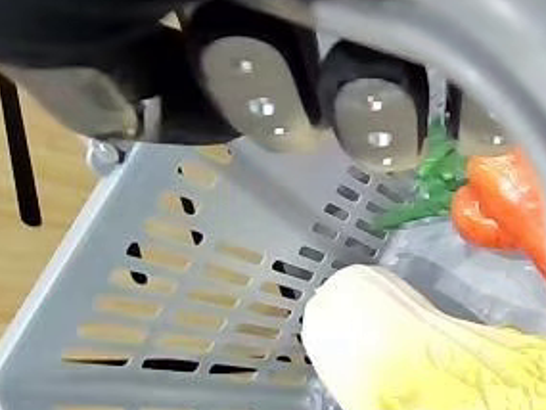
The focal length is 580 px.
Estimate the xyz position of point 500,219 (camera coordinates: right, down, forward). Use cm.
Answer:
(13.1, 0.9, 31.7)

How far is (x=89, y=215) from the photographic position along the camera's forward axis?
28.4cm

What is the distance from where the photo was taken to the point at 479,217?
0.326 meters

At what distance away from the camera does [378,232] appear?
37.4 centimetres

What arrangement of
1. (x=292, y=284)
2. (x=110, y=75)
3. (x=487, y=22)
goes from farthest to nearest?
1. (x=292, y=284)
2. (x=110, y=75)
3. (x=487, y=22)

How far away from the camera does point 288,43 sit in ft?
0.276

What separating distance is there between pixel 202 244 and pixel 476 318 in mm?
168

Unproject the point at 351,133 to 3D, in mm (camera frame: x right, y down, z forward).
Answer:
(13, -12, 98)

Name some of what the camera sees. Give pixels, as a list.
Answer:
- orange carrot [504,205]

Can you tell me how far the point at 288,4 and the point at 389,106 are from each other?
1.18 inches

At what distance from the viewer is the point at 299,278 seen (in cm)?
35.6

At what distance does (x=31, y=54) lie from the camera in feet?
0.226

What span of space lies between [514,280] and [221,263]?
171mm

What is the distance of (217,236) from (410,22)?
268 millimetres

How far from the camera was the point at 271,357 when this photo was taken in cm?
36.3

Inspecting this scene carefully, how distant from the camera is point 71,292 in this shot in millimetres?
289

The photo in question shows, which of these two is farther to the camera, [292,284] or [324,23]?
[292,284]
